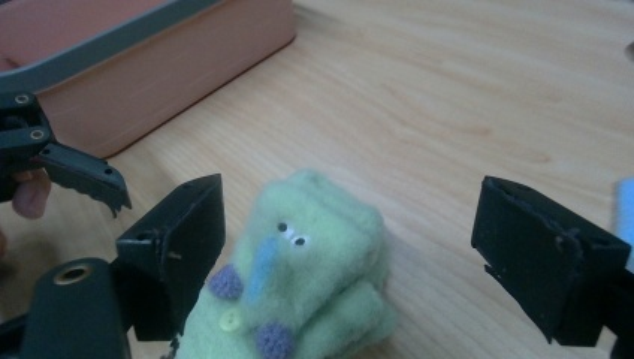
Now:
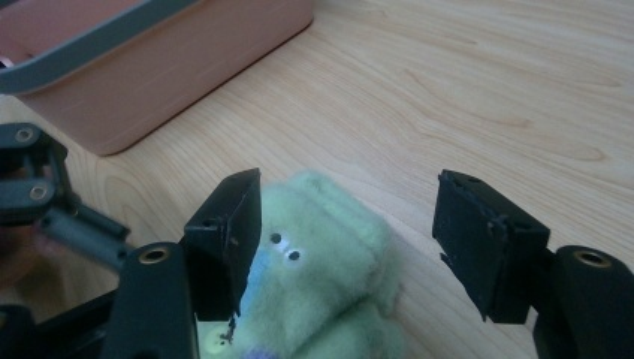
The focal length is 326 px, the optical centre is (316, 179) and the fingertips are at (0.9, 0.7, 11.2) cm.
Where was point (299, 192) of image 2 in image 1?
[300, 187]
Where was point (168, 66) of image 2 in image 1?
[161, 75]
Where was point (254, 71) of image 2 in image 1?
[241, 81]
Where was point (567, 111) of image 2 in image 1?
[519, 121]
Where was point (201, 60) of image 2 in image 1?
[192, 70]
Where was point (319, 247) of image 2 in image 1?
[322, 233]
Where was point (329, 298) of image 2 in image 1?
[333, 275]
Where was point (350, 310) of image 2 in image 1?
[350, 287]
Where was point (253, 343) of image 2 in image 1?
[267, 317]
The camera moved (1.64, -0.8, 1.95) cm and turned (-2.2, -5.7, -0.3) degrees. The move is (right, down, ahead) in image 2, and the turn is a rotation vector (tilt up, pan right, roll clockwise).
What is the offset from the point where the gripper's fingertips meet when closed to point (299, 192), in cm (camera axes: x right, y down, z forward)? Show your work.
In image 1: (300, 187)
Lens distortion: small
Without the rotation = (300, 187) rotated by (2.2, 5.7, 0.3) degrees = (332, 174)
Parallax in x = 332 - 299 = 33 px
Pixels from centre = 332 - 316 = 16 px
Depth = (focal length * move right - pixels from centre * move ahead) / parallax = (326 * 1.64 - 16 * 1.95) / 33 = (534.64 - 31.2) / 33 = 503.44 / 33 = 15.3 cm
Right of the camera = (x - centre x) * depth / focal length = (299 - 316) * 15.3 / 326 = -0.8 cm
Down from the camera = (y - centre y) * depth / focal length = (192 - 179) * 15.3 / 326 = 0.6 cm
Offset = (right, down, depth) - fingertips = (-0.8, 0.6, 15.3) - (0.9, 0.7, 11.2) = (-1.7, -0.1, 4.1) cm
Would the fingertips close on that exact spot? no
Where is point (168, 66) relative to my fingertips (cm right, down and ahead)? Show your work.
In image 1: (161, 75)
Lens distortion: small
Without the rotation = (161, 75) rotated by (2.2, 5.7, 0.3) degrees = (198, 65)
Parallax in x = 198 - 168 = 30 px
Pixels from centre = 198 - 316 = -118 px
Depth = (focal length * move right - pixels from centre * move ahead) / parallax = (326 * 1.64 - (-118) * 1.95) / 30 = (534.64 - (-230.1)) / 30 = 764.74 / 30 = 25.5 cm
Right of the camera = (x - centre x) * depth / focal length = (168 - 316) * 25.5 / 326 = -11.6 cm
Down from the camera = (y - centre y) * depth / focal length = (66 - 179) * 25.5 / 326 = -8.8 cm
Offset = (right, down, depth) - fingertips = (-11.6, -8.8, 25.5) - (0.9, 0.7, 11.2) = (-12.5, -9.5, 14.3) cm
Would the fingertips close on that exact spot? no
